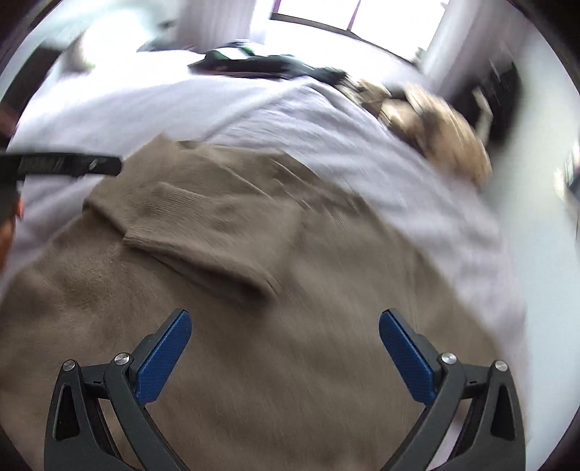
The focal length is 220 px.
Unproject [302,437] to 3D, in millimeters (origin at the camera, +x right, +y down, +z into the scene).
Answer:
(12, 132, 112)

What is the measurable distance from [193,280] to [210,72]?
0.720 metres

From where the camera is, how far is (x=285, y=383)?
0.137 meters

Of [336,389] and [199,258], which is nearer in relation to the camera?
[336,389]

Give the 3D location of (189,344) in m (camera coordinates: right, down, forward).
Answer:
(-0.067, 0.068, 0.137)

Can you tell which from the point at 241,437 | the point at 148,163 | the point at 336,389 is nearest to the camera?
the point at 241,437

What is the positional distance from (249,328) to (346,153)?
313mm

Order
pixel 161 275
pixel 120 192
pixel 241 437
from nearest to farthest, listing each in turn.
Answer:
1. pixel 241 437
2. pixel 161 275
3. pixel 120 192

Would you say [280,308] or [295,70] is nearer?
[280,308]

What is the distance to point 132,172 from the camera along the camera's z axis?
21.0 cm

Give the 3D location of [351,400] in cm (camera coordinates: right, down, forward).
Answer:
(5.1, 11.8, 13.6)

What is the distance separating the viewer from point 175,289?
15.9cm

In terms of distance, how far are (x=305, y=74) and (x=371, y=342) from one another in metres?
0.891

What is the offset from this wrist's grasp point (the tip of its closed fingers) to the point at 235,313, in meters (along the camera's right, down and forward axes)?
(-0.038, 0.014, 0.033)

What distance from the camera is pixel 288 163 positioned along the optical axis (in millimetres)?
277

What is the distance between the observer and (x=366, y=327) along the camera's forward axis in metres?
0.180

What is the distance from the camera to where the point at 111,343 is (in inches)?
4.61

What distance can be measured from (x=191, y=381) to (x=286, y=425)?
0.234ft

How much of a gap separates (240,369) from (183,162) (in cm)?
23.6

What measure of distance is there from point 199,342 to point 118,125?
0.383 metres

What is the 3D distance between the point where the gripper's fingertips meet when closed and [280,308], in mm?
48

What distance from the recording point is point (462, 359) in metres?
0.167

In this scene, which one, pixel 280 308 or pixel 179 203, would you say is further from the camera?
pixel 179 203

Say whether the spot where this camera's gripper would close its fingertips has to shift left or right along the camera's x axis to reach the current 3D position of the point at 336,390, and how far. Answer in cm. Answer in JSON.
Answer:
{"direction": "right", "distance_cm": 3.8}

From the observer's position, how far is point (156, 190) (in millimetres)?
207

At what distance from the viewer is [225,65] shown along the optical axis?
522mm

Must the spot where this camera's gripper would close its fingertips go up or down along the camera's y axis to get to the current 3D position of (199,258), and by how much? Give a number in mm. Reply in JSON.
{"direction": "up", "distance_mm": 27}
